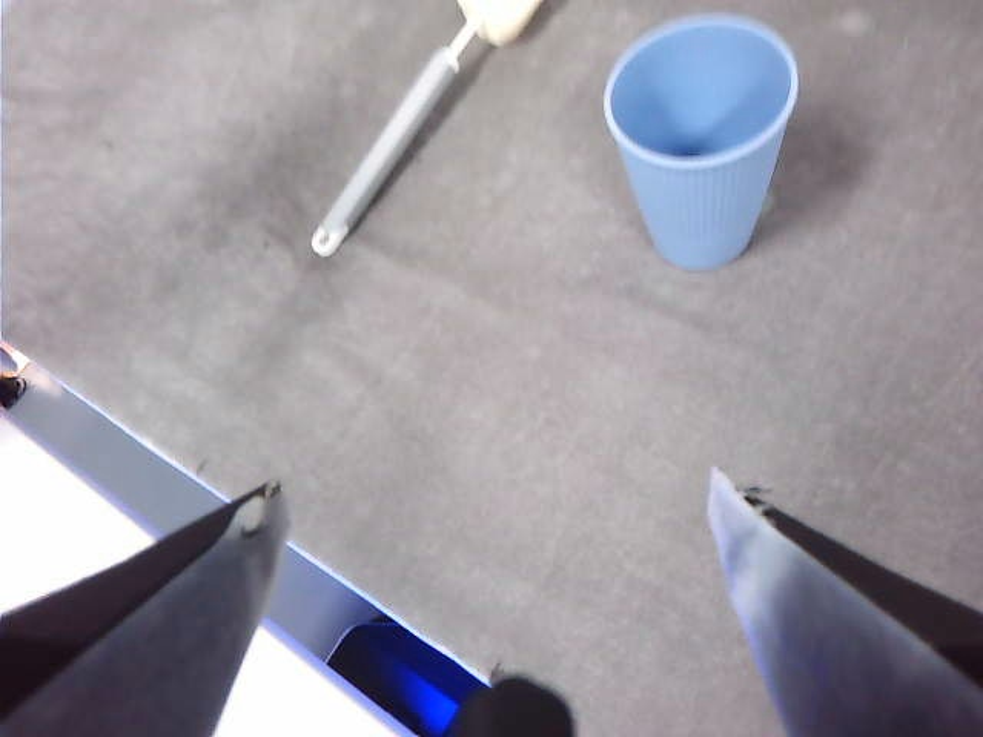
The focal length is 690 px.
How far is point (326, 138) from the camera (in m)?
0.507
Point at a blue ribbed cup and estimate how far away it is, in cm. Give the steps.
Position in the image: (701, 92)
Endpoints: (605, 109), (775, 162)
Span in the image = √((775 − 605)² + (162 − 109)²) = 178 px
Real span ≈ 8.0 cm
Distance = focal length × real span ÷ span in the image = 690 × 8.0 ÷ 178 = 31.0 cm
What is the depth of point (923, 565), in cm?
30.7
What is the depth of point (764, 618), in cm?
9.7
